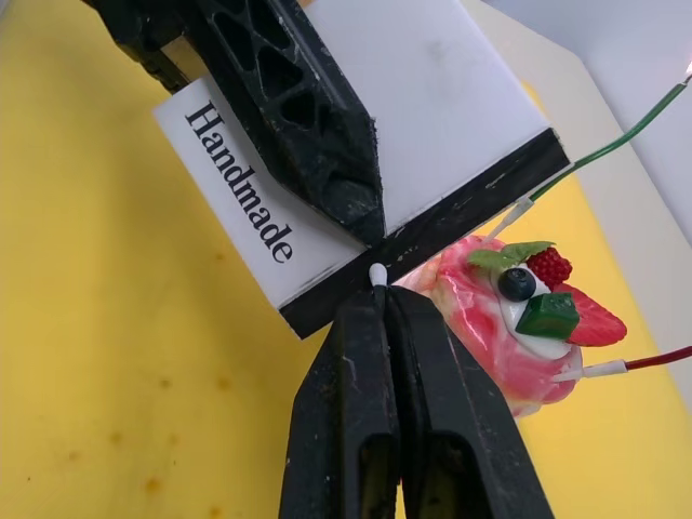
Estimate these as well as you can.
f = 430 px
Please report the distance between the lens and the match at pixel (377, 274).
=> 10.8 centimeters
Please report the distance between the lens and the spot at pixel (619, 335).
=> 18.5 centimeters
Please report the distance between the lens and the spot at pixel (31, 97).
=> 19.6 centimeters
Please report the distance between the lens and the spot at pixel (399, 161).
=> 10.7 centimeters
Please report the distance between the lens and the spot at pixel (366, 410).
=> 6.1 centimeters
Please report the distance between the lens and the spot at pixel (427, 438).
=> 6.0 centimeters
